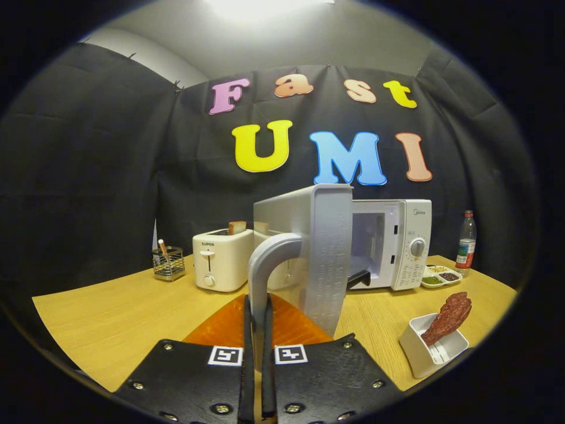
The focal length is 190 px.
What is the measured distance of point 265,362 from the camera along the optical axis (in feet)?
0.19

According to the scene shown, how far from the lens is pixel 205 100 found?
3.222 feet

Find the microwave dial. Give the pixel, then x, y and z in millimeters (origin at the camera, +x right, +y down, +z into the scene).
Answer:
(418, 248), at (290, 81, 327)

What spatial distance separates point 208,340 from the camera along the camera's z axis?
0.225 feet

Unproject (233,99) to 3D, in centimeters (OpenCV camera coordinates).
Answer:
(-27.1, -79.1, 96.3)

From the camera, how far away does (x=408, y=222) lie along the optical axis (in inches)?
13.25

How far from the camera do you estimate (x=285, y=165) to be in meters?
0.87

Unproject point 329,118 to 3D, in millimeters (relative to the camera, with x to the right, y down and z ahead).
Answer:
(251, -543, 854)

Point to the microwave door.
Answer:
(313, 253)

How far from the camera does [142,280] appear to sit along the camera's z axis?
45.0 cm

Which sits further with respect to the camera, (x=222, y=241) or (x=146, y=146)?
(x=146, y=146)

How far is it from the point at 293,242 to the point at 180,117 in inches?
49.78

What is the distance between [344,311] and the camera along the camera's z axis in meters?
0.32

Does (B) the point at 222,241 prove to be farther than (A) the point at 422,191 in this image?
No

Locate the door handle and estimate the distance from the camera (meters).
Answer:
[268, 265], 0.116 meters

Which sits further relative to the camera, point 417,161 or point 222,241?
point 417,161

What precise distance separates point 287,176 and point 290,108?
45.4 cm

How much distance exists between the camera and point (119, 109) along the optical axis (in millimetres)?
586

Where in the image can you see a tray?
[432, 353]

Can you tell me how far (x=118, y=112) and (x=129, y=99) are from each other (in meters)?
0.14

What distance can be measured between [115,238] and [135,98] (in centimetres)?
91.9
